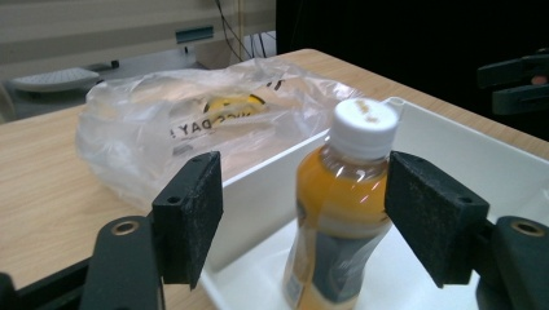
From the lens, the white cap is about 0.120 m away.
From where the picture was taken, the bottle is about 0.135 m away.
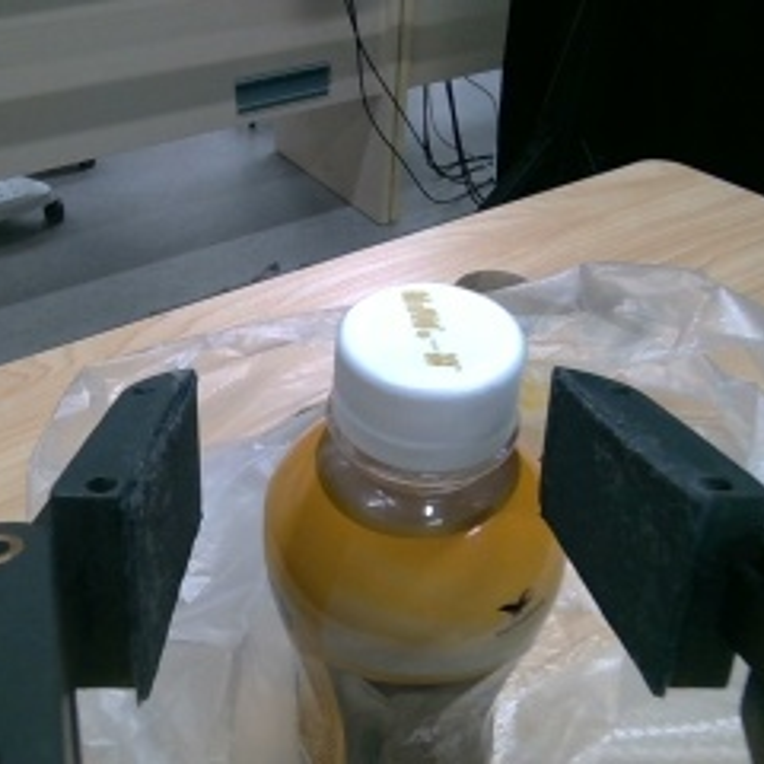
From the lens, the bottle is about 0.113 m away.
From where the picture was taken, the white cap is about 0.100 m away.
